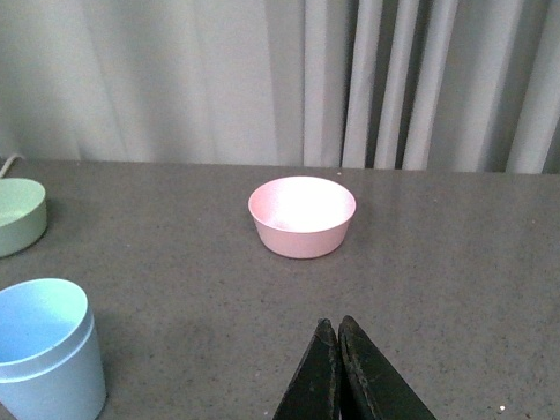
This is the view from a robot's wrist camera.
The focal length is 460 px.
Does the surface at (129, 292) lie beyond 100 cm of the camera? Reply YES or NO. NO
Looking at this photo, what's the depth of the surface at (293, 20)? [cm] Approx. 58.3 cm
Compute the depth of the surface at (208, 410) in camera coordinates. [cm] Approx. 34.2 cm
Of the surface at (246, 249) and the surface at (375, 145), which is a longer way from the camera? The surface at (375, 145)
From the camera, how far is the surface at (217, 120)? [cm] Approx. 67.6 cm
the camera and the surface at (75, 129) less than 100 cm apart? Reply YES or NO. YES
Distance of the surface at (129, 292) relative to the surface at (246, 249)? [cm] Approx. 13.1 cm
